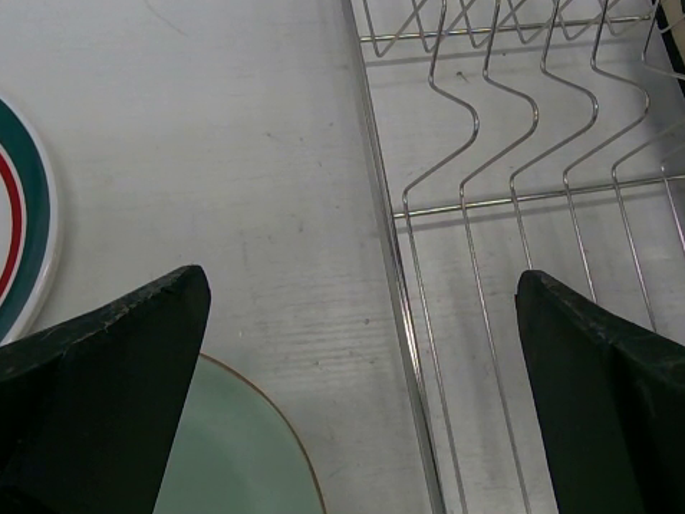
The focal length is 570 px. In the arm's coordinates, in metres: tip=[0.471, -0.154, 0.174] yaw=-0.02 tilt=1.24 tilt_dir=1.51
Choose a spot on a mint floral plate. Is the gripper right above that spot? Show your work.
Mint floral plate: pixel (240, 478)
Where the gripper would land: (333, 352)
Error right in the picture ≈ -0.043 m
Error up in the picture ≈ -0.061 m
Picture right, in the arm's axes = (cos(yaw), sin(yaw)) = (cos(-0.02), sin(-0.02)) = (1.000, -0.020)
Picture up, in the arm's axes = (-sin(yaw), cos(yaw)) = (0.020, 1.000)
Move = error right * picture right + error up * picture up = -0.043 * (1.000, -0.020) + (-0.061) * (0.020, 1.000) = (-0.044, -0.060) m
Target = tip + move = (0.471, -0.154) + (-0.044, -0.060) = (0.427, -0.214) m
Length of the move = sqrt((-0.044)^2 + (-0.060)^2) = 0.074 m
Lined up (within 0.02 m)? 0.074 >= 0.02, so no
